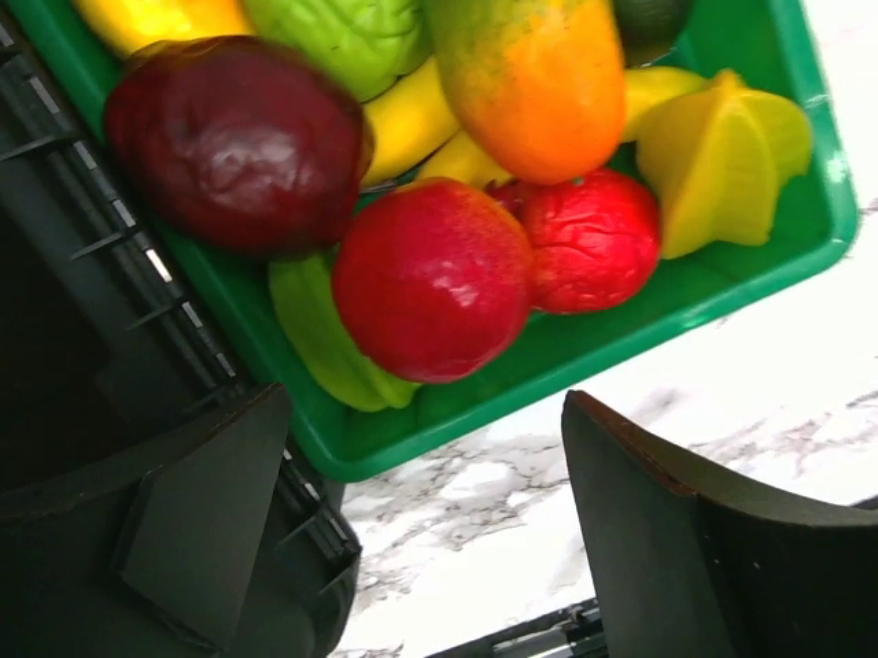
If the robot's leftward approach in the camera view was meant to end in line with the dark purple fruit @ <240, 137>, which error did it make, overshot or stopped short?
[a] overshot
[b] stopped short
b
Scanning sideways across the image, starting from which edge, left or right, would the dark purple fruit @ <240, 137> turn up sooner?
[a] right
[b] left
b
After mirroring the image left-to-right, which would appear higher, the red apple or the dark purple fruit @ <240, 137>?
[a] the dark purple fruit
[b] the red apple
a
